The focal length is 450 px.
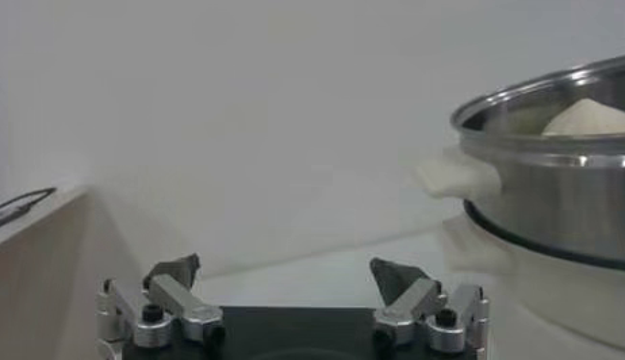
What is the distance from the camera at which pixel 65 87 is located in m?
0.668

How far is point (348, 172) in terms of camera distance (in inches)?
27.34

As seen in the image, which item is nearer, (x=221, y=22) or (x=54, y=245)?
(x=221, y=22)

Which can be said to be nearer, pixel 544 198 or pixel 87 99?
pixel 544 198

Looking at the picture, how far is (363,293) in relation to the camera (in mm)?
591

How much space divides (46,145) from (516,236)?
69.6cm

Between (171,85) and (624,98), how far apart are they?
1.840 feet

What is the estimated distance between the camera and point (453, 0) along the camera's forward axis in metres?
0.628

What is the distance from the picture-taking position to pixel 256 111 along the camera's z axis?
0.673 m

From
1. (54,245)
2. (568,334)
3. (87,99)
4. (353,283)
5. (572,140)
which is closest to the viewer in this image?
(572,140)

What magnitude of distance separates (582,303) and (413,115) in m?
0.421

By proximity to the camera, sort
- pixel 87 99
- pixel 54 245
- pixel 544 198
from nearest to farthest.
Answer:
pixel 544 198
pixel 87 99
pixel 54 245

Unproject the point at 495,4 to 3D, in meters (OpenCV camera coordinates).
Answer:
(0.253, -0.243, 0.628)

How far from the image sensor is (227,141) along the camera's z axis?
68.5 centimetres

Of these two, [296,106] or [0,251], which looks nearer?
[296,106]

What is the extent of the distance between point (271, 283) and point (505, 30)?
49.2cm

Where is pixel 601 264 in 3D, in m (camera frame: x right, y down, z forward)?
(0.157, 0.046, 0.261)

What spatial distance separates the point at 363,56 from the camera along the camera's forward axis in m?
0.650

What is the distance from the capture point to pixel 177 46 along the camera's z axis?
650 millimetres

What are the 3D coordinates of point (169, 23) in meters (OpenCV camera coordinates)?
(-0.216, -0.236, 0.642)

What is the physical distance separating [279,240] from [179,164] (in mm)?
202

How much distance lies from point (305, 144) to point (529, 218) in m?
0.427

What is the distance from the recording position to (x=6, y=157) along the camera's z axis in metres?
0.699
